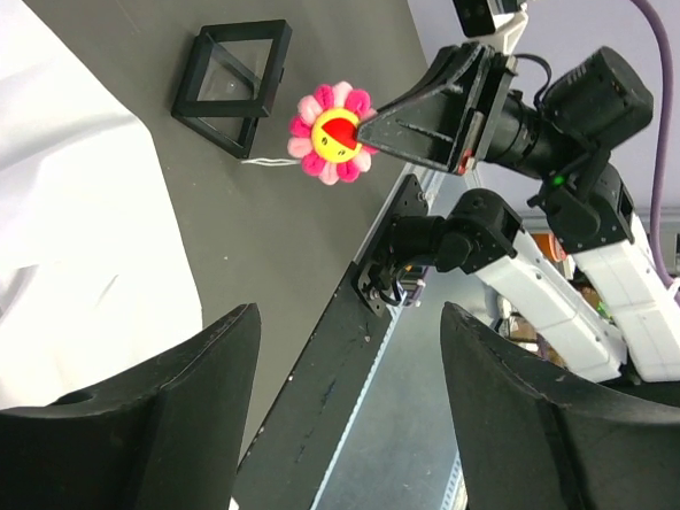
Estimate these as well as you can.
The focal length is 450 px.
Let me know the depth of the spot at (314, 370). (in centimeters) 45.7 centimeters
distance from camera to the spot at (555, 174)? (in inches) 15.4 inches
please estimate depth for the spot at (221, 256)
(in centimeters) 35.9 centimeters
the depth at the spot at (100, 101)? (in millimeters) 273 millimeters
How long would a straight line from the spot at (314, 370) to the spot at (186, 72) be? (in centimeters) 29.5 centimeters
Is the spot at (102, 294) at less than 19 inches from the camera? Yep
